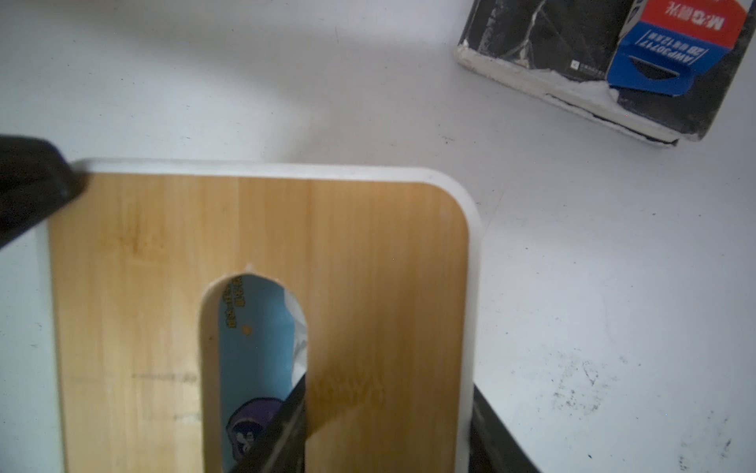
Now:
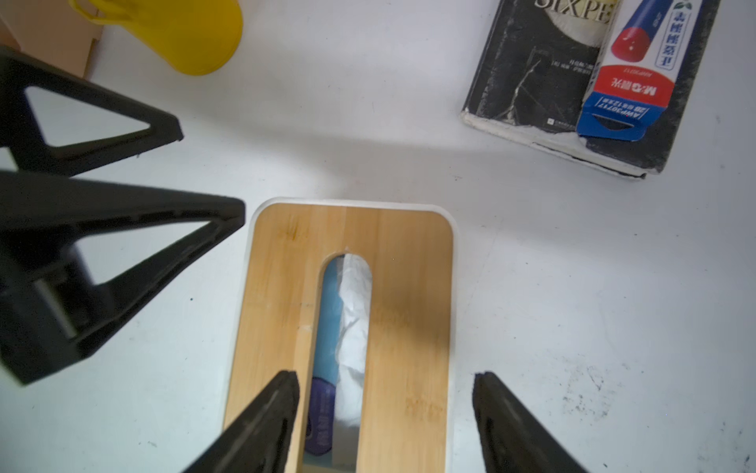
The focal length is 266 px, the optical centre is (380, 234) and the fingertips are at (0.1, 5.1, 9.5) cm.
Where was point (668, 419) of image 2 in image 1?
[658, 409]
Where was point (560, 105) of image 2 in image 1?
[589, 41]
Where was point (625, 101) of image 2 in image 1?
[679, 37]
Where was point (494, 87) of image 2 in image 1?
[504, 10]
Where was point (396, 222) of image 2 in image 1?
[348, 209]
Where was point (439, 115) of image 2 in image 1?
[426, 50]
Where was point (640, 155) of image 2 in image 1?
[681, 115]
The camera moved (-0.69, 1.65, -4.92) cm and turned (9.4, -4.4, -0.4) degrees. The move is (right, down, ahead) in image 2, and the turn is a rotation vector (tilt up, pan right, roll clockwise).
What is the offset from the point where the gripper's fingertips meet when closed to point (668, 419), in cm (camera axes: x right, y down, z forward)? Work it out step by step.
In image 1: (658, 409)
Lens distortion: small
Without the rotation = (658, 409) rotated by (-9.4, 4.4, 0.4) degrees = (751, 506)
Shift in y = 506 - 419 = 87 px
Pixels from centre = 506 - 234 = 272 px
Depth = (focal length * move down - pixels from centre * move ahead) / shift = (266 * 1.65 - 272 * (-4.92)) / 87 = (438.9 - (-1338.24)) / 87 = 1777.14 / 87 = 20.4 cm
Right of the camera ~ 22.3 cm
Down from the camera ~ 13.2 cm
From the fingertips = (right, down, depth) - fingertips = (22.3, 13.2, 20.4) - (0.1, 5.1, 9.5) = (22.2, 8.1, 10.9) cm
Between the fingers? no
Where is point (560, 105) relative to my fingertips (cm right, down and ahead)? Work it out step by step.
In image 1: (589, 41)
Lens distortion: small
Without the rotation = (589, 41) rotated by (-9.4, 4.4, 0.4) degrees = (602, 93)
Shift in x = 602 - 560 = 42 px
Pixels from centre = 602 - 380 = 222 px
Depth = (focal length * move right - pixels from centre * move ahead) / shift = (266 * (-0.69) - 222 * (-4.92)) / 42 = (-183.54 - (-1092.24)) / 42 = 908.7 / 42 = 21.6 cm
Right of the camera ~ 14.6 cm
Down from the camera ~ -9.9 cm
From the fingertips = (right, down, depth) - fingertips = (14.6, -9.9, 21.6) - (0.1, 5.1, 9.5) = (14.5, -15.0, 12.1) cm
Between the fingers? no
